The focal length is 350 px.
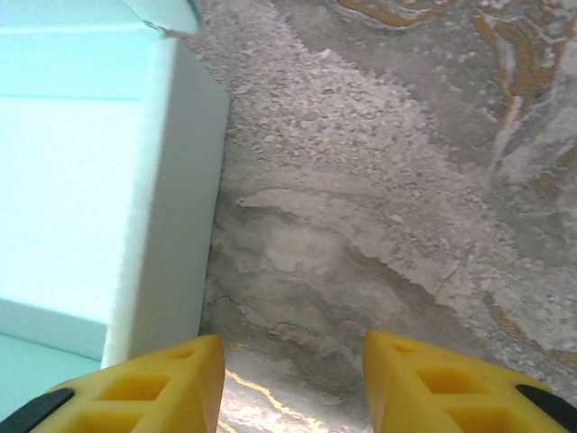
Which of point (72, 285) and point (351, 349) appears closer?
point (351, 349)

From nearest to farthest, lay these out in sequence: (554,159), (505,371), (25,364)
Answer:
(505,371)
(554,159)
(25,364)

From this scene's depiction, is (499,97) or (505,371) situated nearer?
(505,371)

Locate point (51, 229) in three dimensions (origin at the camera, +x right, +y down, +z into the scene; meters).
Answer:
(-0.095, 0.005, 0.139)

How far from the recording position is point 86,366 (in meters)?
0.126

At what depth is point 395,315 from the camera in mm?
105

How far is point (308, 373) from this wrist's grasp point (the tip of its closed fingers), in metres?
0.023

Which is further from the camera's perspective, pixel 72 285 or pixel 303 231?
pixel 72 285

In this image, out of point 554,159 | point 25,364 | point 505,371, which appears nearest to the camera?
point 505,371

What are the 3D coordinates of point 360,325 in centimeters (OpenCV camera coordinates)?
(2.1, 3.3, 10.7)

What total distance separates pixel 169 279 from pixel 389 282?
0.064 meters

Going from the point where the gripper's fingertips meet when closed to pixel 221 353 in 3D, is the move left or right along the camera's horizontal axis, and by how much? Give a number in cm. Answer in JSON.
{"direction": "left", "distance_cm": 1.9}

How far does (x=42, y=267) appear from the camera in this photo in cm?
13.9

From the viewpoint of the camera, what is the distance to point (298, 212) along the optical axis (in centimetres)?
11.4

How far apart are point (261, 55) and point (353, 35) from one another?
0.031 meters

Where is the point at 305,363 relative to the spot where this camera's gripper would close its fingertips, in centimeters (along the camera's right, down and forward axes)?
(0.4, 1.1, 1.8)

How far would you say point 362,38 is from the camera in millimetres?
112

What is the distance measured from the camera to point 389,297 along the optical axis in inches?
4.15

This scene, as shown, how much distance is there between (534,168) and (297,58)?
0.079 m

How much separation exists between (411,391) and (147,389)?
5.2cm

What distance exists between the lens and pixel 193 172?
100 millimetres

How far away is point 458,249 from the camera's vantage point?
0.332ft

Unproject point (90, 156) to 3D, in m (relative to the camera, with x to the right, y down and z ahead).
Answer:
(-0.077, -0.023, 0.136)

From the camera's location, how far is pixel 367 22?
0.112 m

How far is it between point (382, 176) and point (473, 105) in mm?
33

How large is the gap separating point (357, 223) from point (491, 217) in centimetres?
3.8

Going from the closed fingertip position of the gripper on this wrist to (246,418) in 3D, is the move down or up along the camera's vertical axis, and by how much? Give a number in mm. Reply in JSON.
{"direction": "down", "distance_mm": 31}
